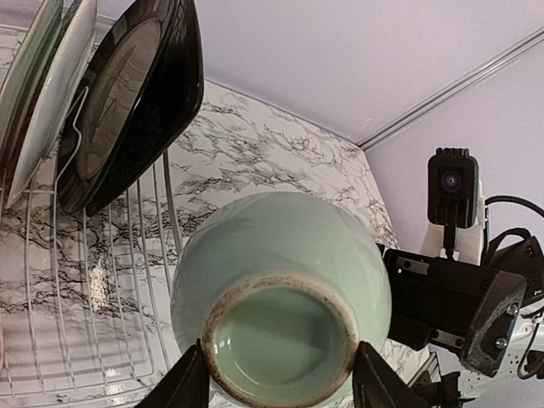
1. From where this photo was taken, how far away is the rack near (x=102, y=289) in centimeters? No need to be exact. If it isn't there, say "None".
25
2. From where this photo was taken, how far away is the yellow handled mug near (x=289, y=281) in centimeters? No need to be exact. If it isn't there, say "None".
None
